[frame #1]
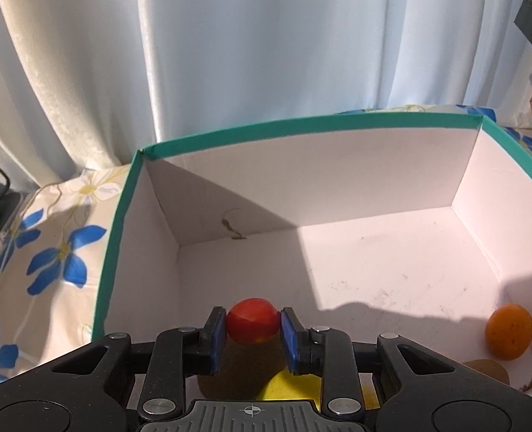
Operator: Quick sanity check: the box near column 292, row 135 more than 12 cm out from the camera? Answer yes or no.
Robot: yes
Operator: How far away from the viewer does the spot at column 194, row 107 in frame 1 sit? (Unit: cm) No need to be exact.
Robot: 36 cm
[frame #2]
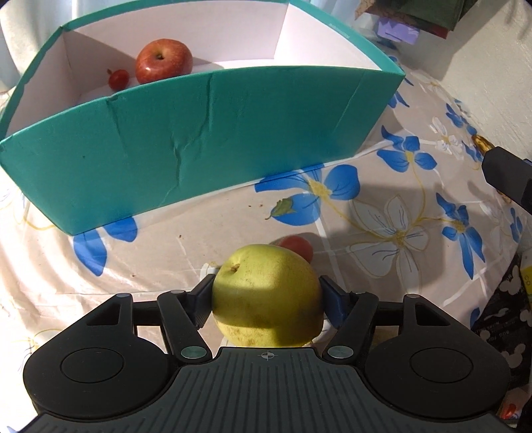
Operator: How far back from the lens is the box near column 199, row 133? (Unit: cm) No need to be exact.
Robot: 13 cm
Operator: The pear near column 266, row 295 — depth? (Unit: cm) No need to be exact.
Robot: 11 cm
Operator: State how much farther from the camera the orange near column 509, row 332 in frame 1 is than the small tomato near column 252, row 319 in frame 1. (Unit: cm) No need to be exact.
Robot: 3 cm
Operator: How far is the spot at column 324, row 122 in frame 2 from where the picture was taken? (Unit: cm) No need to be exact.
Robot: 17 cm
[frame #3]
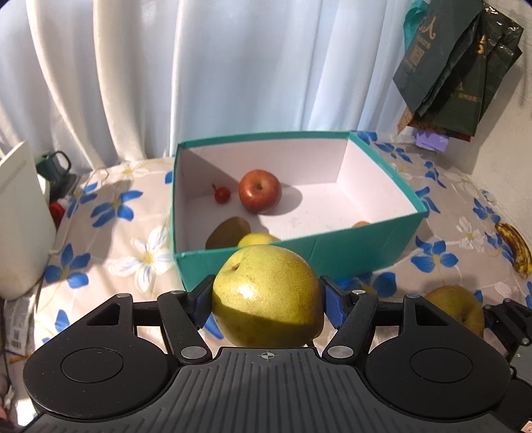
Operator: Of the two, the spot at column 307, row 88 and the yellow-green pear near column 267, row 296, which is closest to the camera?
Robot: the yellow-green pear near column 267, row 296
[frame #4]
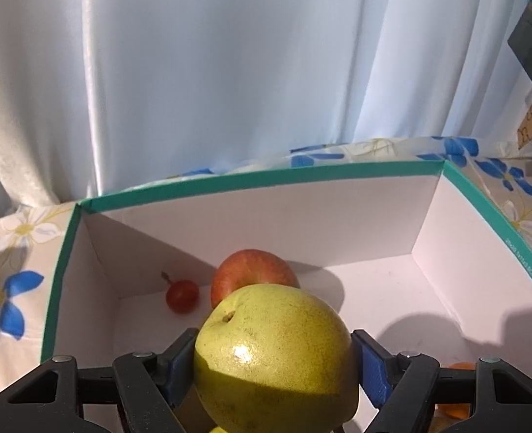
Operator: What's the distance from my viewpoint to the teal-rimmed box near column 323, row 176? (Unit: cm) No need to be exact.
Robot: 26 cm
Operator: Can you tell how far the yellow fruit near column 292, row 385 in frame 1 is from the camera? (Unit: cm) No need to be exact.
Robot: 14 cm
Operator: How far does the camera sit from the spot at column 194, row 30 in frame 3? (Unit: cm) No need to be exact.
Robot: 33 cm
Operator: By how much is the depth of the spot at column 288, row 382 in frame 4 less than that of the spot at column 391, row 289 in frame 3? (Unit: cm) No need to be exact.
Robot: 20 cm
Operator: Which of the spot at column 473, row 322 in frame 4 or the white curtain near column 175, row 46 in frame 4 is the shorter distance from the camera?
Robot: the spot at column 473, row 322 in frame 4
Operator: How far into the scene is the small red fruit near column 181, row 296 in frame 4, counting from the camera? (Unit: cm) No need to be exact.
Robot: 28 cm
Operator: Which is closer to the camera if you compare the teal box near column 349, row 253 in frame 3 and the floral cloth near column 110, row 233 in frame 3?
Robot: the teal box
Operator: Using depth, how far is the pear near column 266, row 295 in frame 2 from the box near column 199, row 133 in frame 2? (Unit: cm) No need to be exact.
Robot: 9 cm
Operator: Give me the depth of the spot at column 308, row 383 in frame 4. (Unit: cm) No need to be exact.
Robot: 10 cm
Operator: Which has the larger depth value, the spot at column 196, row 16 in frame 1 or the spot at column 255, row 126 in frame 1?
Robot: the spot at column 196, row 16 in frame 1
